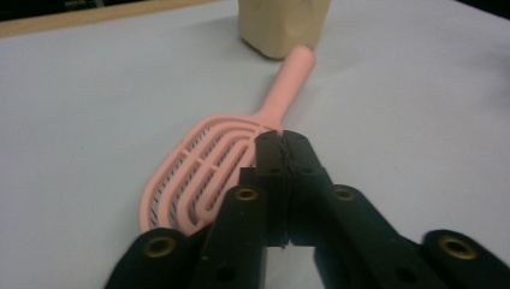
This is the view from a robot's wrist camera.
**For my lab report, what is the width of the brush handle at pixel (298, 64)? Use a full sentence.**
In reality, the brush handle at pixel (298, 64) is 0.9 in wide.

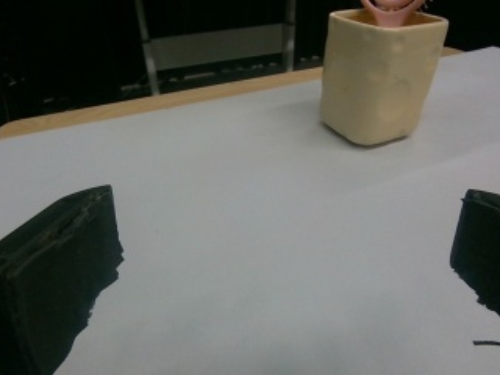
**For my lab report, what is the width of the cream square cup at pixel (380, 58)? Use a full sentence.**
In reality, the cream square cup at pixel (380, 58) is 3.8 in wide.

